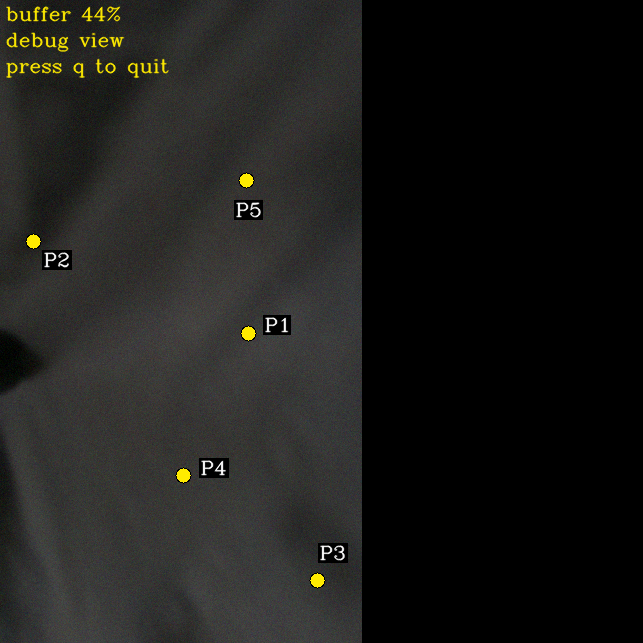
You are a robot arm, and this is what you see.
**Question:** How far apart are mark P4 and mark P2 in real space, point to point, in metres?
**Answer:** The distance is about 0.048 meters.

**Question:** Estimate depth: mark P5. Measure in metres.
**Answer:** Depth: 0.072 meters.

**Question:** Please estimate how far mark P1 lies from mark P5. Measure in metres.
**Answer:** About 0.021 meters apart.

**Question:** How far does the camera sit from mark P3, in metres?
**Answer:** 0.074 meters or so.

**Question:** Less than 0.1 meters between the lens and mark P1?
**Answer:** yes

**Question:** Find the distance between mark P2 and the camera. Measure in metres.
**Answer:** Mark P2 sits about 0.089 meters away.

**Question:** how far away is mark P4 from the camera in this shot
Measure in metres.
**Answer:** Mark P4 sits about 0.080 meters away.

